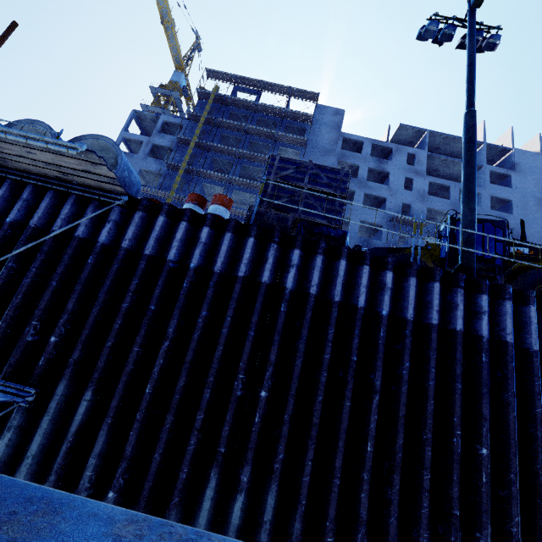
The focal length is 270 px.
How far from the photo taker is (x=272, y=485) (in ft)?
14.6

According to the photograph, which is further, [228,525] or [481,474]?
[481,474]

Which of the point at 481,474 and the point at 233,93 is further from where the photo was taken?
the point at 233,93

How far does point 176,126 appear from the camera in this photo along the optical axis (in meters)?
37.7

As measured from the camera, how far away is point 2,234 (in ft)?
18.3

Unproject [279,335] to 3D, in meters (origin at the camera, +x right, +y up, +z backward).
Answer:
(0.15, -1.24, -5.20)

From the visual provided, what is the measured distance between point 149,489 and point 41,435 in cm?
203

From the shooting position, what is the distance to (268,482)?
4508 mm

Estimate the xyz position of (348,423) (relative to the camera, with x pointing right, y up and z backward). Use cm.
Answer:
(138, -271, -481)

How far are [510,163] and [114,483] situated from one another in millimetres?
51918

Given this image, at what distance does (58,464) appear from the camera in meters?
4.42

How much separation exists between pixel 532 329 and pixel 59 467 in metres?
8.98

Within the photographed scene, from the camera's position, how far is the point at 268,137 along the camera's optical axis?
35719mm

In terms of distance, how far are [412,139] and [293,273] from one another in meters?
44.3

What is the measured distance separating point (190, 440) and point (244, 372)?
140 centimetres

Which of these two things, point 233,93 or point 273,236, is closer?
point 273,236

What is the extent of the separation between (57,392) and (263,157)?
109ft

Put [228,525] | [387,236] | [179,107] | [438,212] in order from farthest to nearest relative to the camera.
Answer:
[179,107]
[438,212]
[387,236]
[228,525]

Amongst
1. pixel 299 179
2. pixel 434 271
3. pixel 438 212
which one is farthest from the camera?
pixel 438 212

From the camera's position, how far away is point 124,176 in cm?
701

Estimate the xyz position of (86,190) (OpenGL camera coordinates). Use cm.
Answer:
(-396, 174, -582)

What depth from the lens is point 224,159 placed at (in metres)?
34.9

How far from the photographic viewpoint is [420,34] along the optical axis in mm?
11133
